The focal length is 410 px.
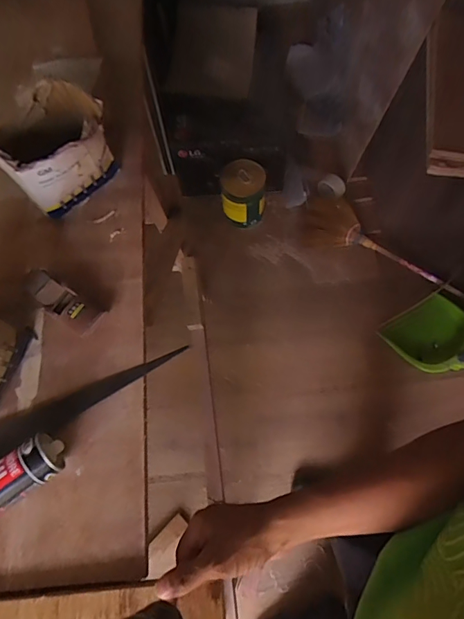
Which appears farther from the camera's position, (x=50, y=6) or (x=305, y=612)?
(x=305, y=612)

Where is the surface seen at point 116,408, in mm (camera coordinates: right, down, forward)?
(-135, 116, 483)

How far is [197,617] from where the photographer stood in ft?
1.276

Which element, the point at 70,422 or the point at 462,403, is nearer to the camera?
the point at 70,422

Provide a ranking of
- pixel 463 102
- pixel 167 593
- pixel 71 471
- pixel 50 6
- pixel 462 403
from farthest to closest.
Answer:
1. pixel 462 403
2. pixel 463 102
3. pixel 50 6
4. pixel 71 471
5. pixel 167 593

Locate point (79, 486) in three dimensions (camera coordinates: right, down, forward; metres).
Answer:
(-0.168, 0.196, 0.456)

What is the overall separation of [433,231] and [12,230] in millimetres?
1451

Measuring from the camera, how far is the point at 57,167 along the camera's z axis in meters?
0.510

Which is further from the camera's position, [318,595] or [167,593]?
[318,595]

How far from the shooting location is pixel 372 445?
126.5 cm

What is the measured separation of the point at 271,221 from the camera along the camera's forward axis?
154.9cm

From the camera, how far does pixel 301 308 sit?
55.89 inches

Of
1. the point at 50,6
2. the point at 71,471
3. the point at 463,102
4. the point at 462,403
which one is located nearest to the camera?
the point at 71,471

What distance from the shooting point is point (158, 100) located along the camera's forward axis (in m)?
1.274

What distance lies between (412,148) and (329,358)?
723 millimetres

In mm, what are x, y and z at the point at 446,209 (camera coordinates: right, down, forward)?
(781, -364, 1502)

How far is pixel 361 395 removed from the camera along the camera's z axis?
1.327 meters

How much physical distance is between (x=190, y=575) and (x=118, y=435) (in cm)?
16.4

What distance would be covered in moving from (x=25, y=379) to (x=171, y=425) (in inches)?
32.94

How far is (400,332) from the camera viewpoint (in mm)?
1385

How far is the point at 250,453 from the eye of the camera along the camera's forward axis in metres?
1.262

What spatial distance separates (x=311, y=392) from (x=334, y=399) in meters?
0.072

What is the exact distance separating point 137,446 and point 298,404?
3.039ft
